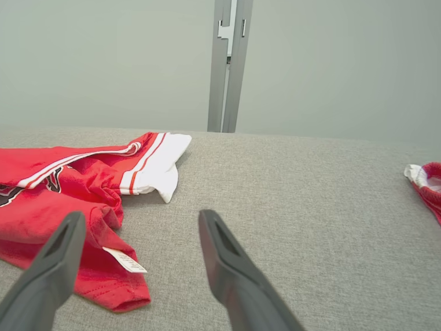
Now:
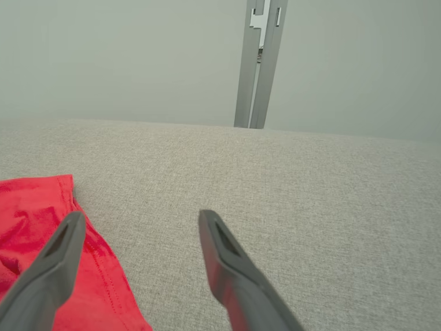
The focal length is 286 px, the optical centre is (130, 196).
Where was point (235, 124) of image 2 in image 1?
[208, 127]
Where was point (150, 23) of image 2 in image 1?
[124, 33]
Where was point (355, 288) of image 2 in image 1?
[303, 270]
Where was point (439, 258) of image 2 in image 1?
[379, 241]
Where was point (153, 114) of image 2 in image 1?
[130, 120]
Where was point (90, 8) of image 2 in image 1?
[66, 19]
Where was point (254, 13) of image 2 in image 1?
[221, 24]
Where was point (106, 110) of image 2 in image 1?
[85, 117]
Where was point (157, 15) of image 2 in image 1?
[131, 26]
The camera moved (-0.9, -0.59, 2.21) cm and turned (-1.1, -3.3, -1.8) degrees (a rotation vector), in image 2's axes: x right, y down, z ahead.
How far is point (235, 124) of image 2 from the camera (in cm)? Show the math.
In image 1: (208, 127)
Lens distortion: small
Corrected for the turn = (208, 127) rotated by (1.1, 3.3, 1.8) degrees = (229, 123)
Parallax in x = 229 - 235 = -6 px, too small to triangulate
Depth by eye ≈ 74.1 cm
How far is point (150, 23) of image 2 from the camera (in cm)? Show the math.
In image 1: (124, 33)
Lens distortion: small
Corrected for the turn = (124, 33) rotated by (1.1, 3.3, 1.8) degrees = (146, 26)
Parallax in x = 146 - 150 = -4 px, too small to triangulate
Depth by eye ≈ 67.1 cm
